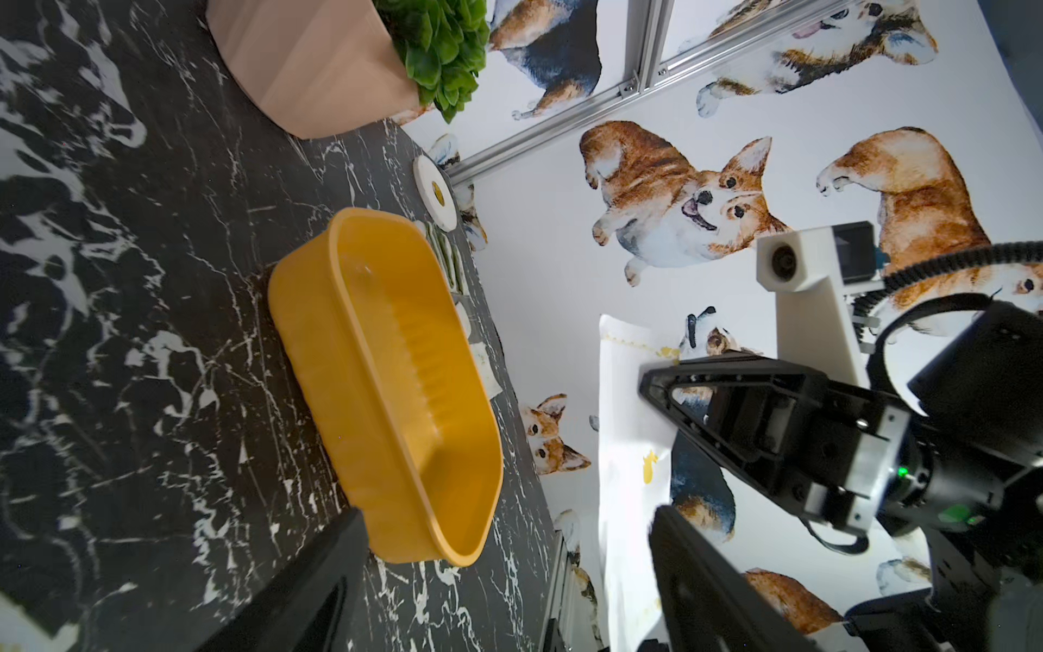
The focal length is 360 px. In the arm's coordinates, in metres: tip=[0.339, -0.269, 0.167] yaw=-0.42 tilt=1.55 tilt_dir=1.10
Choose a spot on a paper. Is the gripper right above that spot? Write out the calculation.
Paper: pixel (627, 452)
Going straight down, the gripper lands at: (97, 632)
Gap right in the picture ≈ 0.086 m
Gap up in the picture ≈ 0.079 m
Picture right, in the arm's axes = (cos(yaw), sin(yaw)) = (cos(-0.42), sin(-0.42)) = (0.913, -0.408)
Picture up, in the arm's axes = (-sin(yaw), cos(yaw)) = (0.408, 0.913)
Move = gap right × picture right + gap up × picture up = 0.086 × (0.913, -0.408) + 0.079 × (0.408, 0.913) = (0.111, 0.037) m
Target = tip + move = (0.339, -0.269) + (0.111, 0.037) = (0.450, -0.232) m
Distance to move = √(0.111² + 0.037²) = 0.117 m
Lined up (within 0.02 m)? 0.117 ≥ 0.02, so no
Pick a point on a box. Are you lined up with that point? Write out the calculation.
Box: pixel (316, 361)
Going straight down, the gripper lands at: (97, 632)
Gap right in the picture ≈ -0.008 m, ignoring height (the point only appears right of the landing spot because of the viewpoint)
Gap up in the picture ≈ 0.117 m
Picture right, in the arm's axes = (cos(yaw), sin(yaw)) = (cos(-0.42), sin(-0.42)) = (0.913, -0.408)
Picture up, in the arm's axes = (-sin(yaw), cos(yaw)) = (0.408, 0.913)
Move = gap right × picture right + gap up × picture up = -0.008 × (0.913, -0.408) + 0.117 × (0.408, 0.913) = (0.040, 0.110) m
Target = tip + move = (0.339, -0.269) + (0.040, 0.110) = (0.379, -0.159) m
Distance to move = √(0.040² + 0.110²) = 0.117 m
Lined up (within 0.02 m)? 0.117 ≥ 0.02, so no
